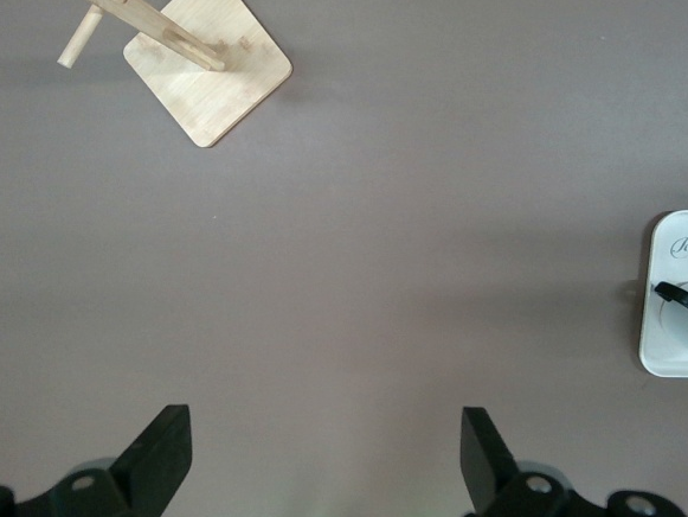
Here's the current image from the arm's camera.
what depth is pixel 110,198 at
Its depth is about 25.0 inches.
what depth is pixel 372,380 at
Its depth is about 25.3 inches.
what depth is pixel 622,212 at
Its depth is about 22.6 inches.
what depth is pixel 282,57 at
Its depth is about 22.6 inches.
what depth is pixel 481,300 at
Its depth is about 24.0 inches.
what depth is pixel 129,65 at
Its depth is about 23.6 inches.
